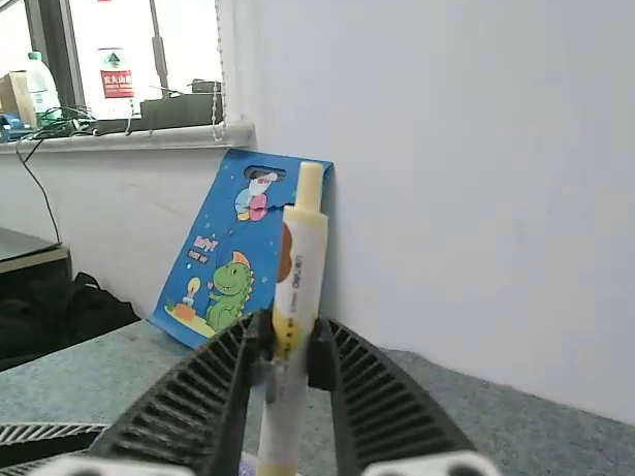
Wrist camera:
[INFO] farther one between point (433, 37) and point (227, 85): Point (227, 85)
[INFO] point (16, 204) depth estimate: 144 cm
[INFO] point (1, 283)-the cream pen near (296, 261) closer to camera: The cream pen near (296, 261)
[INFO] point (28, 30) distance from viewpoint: 138 cm
